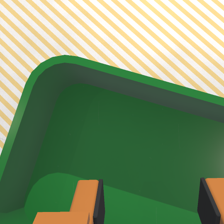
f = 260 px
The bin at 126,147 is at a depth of 0.197 meters.
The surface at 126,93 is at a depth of 0.198 meters.
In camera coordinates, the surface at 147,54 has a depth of 0.209 meters.
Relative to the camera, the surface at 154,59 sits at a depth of 0.208 meters.
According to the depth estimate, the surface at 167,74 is 0.205 meters from the camera.
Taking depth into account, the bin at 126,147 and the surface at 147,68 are 0.065 meters apart.
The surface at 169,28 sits 0.210 meters from the camera.
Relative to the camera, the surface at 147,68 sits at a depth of 0.207 meters.
